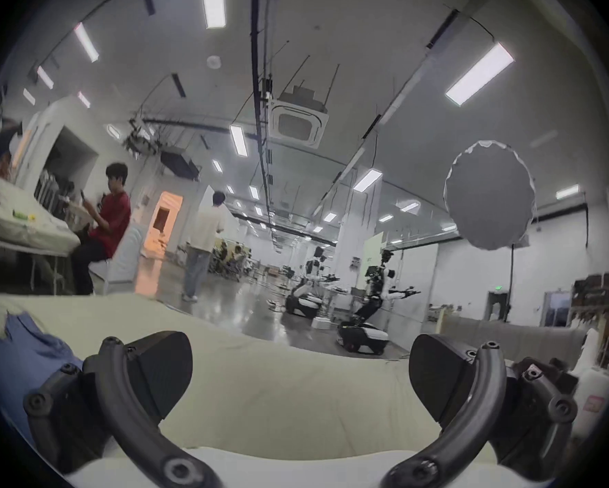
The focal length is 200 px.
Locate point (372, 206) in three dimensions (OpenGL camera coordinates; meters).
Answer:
(2.504, 1.363, -6.843)

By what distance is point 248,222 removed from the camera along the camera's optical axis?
842.8 cm

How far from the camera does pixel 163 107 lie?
4919 millimetres

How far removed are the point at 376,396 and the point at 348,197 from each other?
7.28 metres

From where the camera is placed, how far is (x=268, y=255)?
8.31 metres

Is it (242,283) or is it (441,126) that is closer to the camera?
(441,126)

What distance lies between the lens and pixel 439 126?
373.2 centimetres

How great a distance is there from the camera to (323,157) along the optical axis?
6890 millimetres

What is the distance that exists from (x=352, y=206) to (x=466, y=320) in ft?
20.61

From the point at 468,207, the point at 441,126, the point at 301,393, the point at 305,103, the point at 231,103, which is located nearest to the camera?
the point at 301,393

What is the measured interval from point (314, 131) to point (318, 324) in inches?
136.21

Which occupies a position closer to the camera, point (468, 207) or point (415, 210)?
point (468, 207)

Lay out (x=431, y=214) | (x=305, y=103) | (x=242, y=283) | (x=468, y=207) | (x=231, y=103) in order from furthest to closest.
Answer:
1. (x=431, y=214)
2. (x=242, y=283)
3. (x=231, y=103)
4. (x=305, y=103)
5. (x=468, y=207)

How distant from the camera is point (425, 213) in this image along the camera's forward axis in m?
7.98

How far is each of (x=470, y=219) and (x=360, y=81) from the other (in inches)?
169.02

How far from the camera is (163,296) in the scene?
2.29 meters

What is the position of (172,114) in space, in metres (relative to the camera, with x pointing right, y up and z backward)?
(-5.111, 4.998, -5.291)

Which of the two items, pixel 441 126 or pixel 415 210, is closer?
pixel 441 126

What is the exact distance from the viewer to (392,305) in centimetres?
340.0

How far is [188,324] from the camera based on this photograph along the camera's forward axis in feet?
2.61

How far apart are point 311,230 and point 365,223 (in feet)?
9.10

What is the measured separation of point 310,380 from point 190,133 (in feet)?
29.02

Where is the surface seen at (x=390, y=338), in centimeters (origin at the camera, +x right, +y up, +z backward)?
(157.1, -173.7, -308.4)
